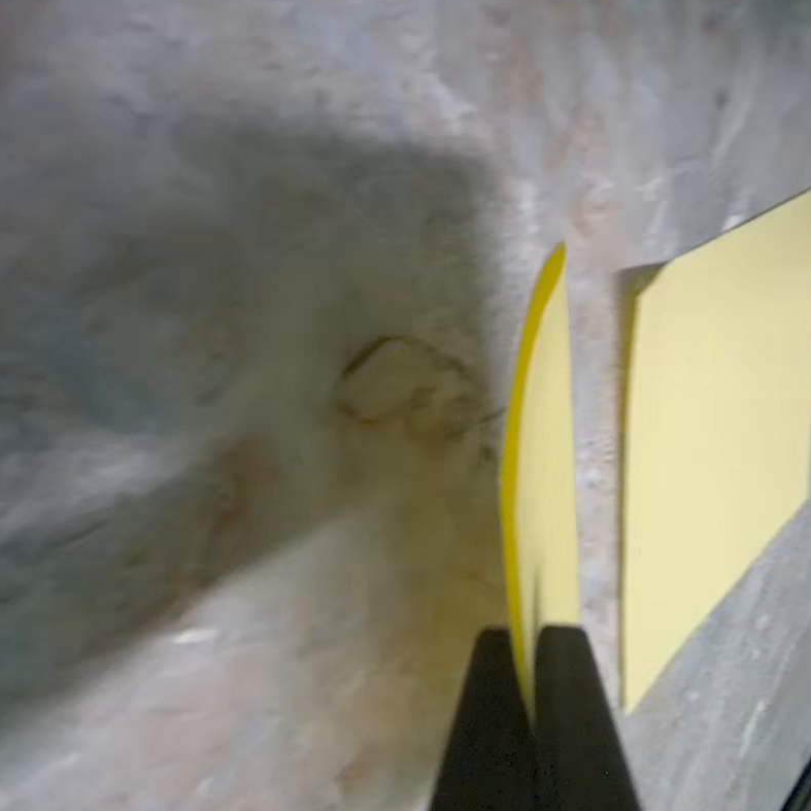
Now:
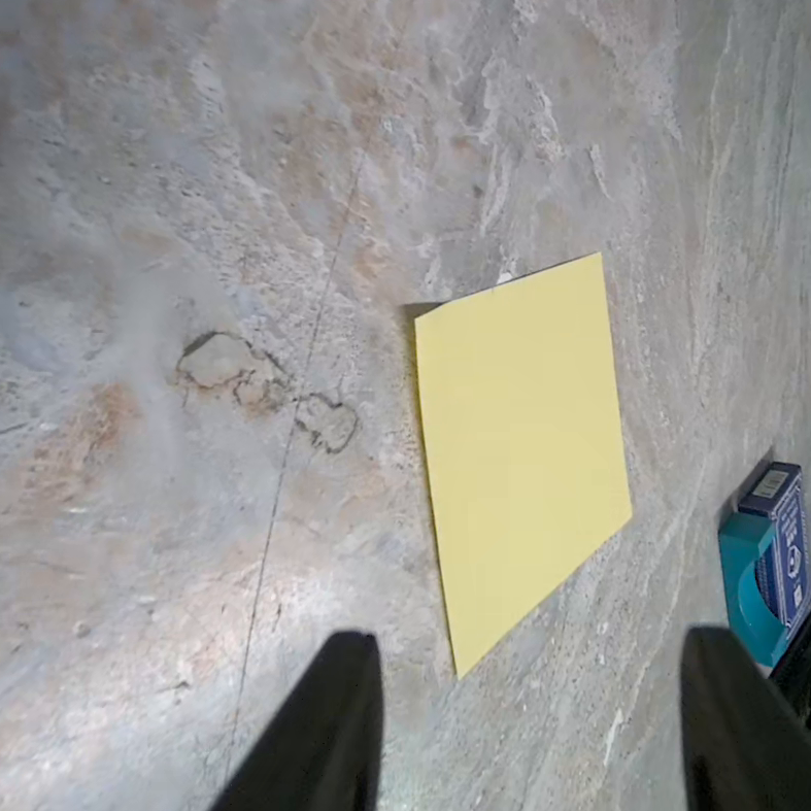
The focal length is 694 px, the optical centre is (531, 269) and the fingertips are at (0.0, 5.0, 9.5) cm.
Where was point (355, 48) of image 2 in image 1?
out of view
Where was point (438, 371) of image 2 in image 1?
[650, 355]
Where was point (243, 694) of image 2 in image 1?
[400, 798]
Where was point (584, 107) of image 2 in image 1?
out of view
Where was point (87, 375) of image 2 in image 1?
[202, 429]
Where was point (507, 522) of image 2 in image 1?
[693, 529]
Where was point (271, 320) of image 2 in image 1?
[460, 311]
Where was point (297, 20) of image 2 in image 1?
out of view
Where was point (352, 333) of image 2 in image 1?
[558, 317]
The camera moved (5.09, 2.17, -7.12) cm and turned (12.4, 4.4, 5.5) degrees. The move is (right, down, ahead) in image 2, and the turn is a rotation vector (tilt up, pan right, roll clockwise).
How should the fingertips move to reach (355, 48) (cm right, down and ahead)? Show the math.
Match in image 1: out of view, so can't triangulate
Depth ~ 21.0 cm
Right of the camera ~ -5.3 cm
Down from the camera ~ -6.3 cm
From the fingertips = (right, down, depth) - fingertips = (-5.3, -6.3, 21.0) - (0.0, 5.0, 9.5) = (-5.3, -11.3, 11.5) cm
If I closed now, would that point be between the fingertips? no
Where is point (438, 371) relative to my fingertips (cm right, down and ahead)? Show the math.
Match in image 1: (650, 355)
Lens distortion: small
With the camera's turn undone = (650, 355) rotated by (-12.4, -4.4, -5.5) degrees = (616, 502)
Shift in x = 616 - 438 = 178 px
Pixels from centre = 616 - 531 = 85 px
Depth = (focal length * move right - pixels from centre * move ahead) / shift = (694 * 5.09 - 85 * (-7.12)) / 178 = (3532.46 - (-605.2)) / 178 = 4137.66 / 178 = 23.2 cm
Right of the camera ~ -3.1 cm
Down from the camera ~ 3.2 cm
From the fingertips = (right, down, depth) - fingertips = (-3.1, 3.2, 23.2) - (0.0, 5.0, 9.5) = (-3.1, -1.8, 13.7) cm
If I closed now, would that point be between the fingertips? no
